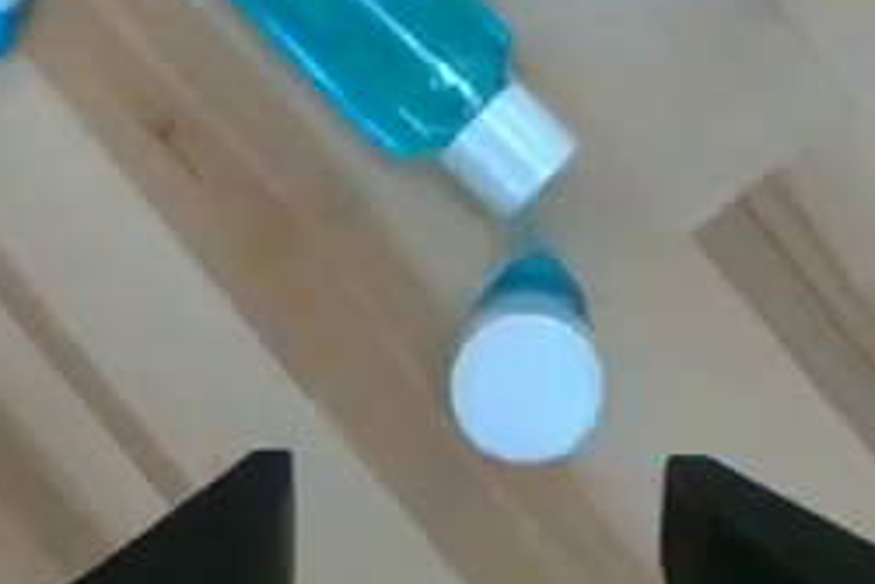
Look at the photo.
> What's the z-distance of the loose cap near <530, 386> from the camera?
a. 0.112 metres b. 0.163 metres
b
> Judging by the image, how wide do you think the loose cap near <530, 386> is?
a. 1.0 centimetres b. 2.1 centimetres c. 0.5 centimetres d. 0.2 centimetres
b
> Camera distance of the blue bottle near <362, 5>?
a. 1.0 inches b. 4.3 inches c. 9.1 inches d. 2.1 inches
c
